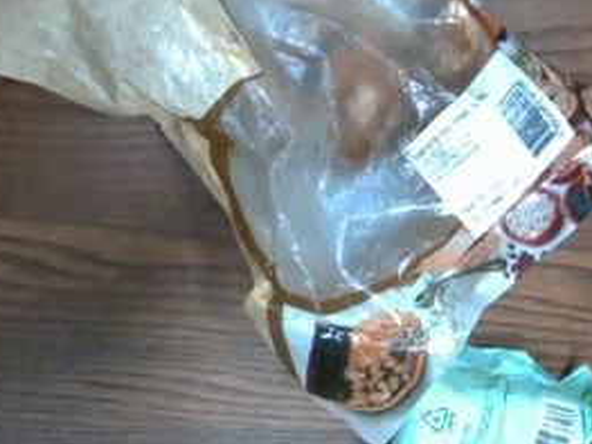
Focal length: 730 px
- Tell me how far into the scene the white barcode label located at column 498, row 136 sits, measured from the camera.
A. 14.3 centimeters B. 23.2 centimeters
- B
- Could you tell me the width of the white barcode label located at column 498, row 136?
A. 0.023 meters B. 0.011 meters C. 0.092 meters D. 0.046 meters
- D
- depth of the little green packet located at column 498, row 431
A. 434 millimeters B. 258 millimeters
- B
